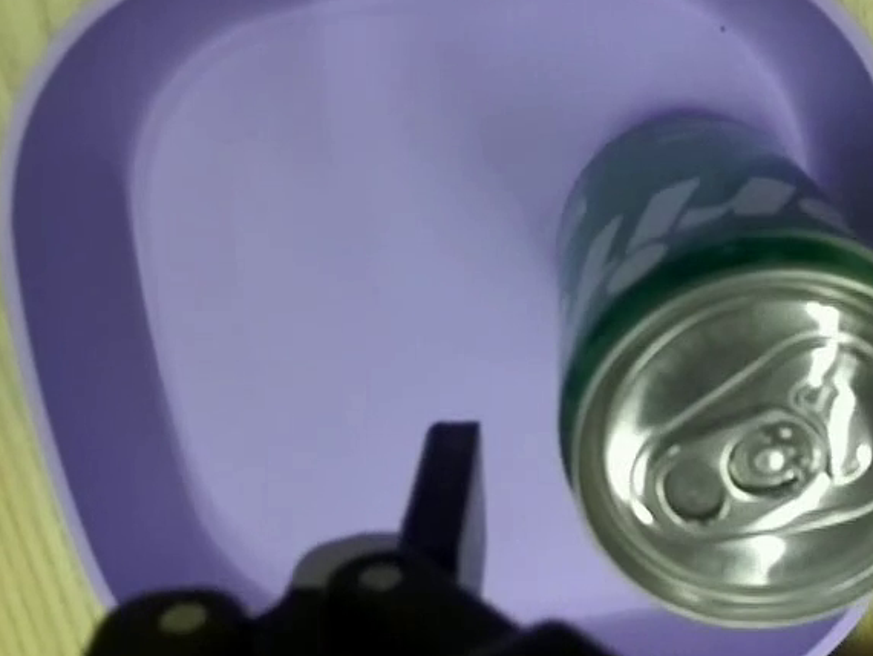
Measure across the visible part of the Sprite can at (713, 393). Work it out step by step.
Actual span ≈ 5.3 cm
Endpoints: (583, 515), (869, 249)
Span in pixels = √((869 − 583)² + (515 − 249)²) = 391 px
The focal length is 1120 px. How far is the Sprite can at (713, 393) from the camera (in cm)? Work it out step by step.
Depth = focal length × actual span / span in pixels = 1120 × 5.3 / 391 = 15.2 cm
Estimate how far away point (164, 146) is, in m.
0.244
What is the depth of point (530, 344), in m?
0.259
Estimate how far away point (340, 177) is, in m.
0.246
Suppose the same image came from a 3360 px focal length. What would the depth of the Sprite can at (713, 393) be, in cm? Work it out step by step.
Depth = focal length × actual span / span in pixels = 3360 × 5.3 / 391 = 45.5 cm
